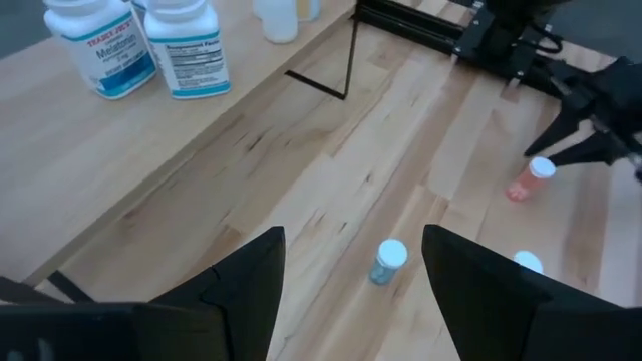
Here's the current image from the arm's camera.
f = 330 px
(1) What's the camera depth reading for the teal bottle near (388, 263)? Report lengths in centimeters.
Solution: 29.3
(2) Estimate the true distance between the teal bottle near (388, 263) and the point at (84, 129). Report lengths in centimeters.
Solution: 26.9
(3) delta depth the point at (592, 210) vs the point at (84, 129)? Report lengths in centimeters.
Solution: 17.1
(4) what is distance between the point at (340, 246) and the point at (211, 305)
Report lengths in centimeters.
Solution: 31.4
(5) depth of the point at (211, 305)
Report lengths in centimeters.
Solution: 5.8
